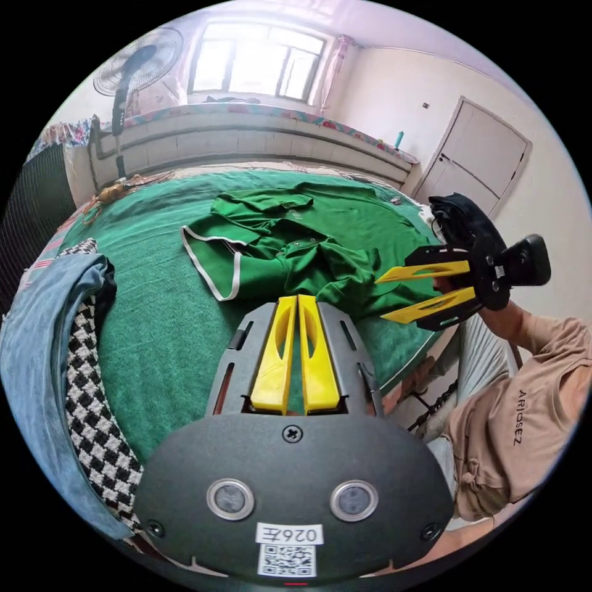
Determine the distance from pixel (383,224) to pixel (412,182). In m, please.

2.689 m

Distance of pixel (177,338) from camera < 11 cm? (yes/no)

no

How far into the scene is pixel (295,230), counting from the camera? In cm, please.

38.6 cm

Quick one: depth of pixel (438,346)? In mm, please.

336 mm

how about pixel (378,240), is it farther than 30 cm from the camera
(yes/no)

yes

